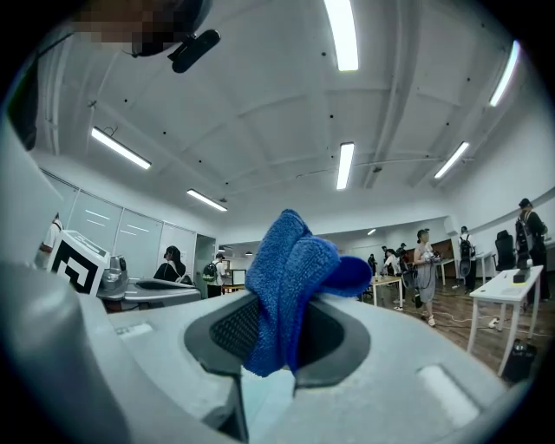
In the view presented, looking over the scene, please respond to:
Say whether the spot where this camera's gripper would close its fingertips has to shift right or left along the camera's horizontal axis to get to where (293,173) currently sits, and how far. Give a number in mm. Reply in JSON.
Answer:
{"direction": "right", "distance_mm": 404}

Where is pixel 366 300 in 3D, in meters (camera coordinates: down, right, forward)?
(2.357, 2.675, 3.217)

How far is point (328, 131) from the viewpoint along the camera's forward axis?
2.137 metres

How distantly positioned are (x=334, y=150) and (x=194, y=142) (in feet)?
9.931

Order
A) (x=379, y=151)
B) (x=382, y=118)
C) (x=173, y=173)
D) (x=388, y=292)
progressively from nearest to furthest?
1. (x=382, y=118)
2. (x=379, y=151)
3. (x=173, y=173)
4. (x=388, y=292)

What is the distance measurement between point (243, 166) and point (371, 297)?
540.3cm

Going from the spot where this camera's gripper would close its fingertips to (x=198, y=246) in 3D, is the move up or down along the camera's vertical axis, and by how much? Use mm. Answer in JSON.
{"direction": "down", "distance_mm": 775}

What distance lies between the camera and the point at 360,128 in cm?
194.7

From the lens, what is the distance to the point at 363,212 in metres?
3.382

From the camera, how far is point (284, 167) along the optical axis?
3.172m

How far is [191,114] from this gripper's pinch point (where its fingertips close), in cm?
298.5

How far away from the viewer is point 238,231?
4407 millimetres

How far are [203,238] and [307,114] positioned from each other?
468.3 centimetres

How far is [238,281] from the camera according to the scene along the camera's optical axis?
326.4 cm

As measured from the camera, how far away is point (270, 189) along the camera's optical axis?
395.8cm

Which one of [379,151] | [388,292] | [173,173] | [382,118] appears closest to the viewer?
[382,118]

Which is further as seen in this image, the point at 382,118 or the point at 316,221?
the point at 316,221

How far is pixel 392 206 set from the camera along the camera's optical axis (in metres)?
3.125

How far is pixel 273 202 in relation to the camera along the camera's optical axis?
432.5 cm

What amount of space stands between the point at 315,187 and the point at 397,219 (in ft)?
8.574

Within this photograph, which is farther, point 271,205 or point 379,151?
point 271,205

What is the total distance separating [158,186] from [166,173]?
41.1cm

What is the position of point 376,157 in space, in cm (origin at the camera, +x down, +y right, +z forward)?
(-151.2, 224.6, 240.1)

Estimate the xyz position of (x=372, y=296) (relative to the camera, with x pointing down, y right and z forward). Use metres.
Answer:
(2.385, 3.065, 3.419)

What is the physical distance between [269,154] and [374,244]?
5084 millimetres

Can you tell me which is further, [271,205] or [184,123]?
[271,205]

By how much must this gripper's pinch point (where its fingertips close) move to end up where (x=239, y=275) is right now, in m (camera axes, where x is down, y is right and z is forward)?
(1.357, -1.046, 3.226)
